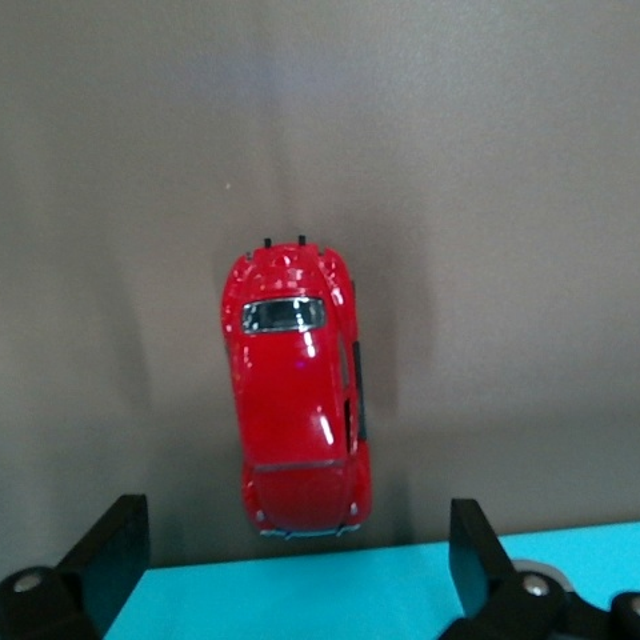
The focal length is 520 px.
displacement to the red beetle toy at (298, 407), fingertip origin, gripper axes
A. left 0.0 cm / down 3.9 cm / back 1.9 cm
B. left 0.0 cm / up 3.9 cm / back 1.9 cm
B
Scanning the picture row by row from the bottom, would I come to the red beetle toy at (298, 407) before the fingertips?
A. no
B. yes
A
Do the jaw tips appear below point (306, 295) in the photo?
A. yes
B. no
A
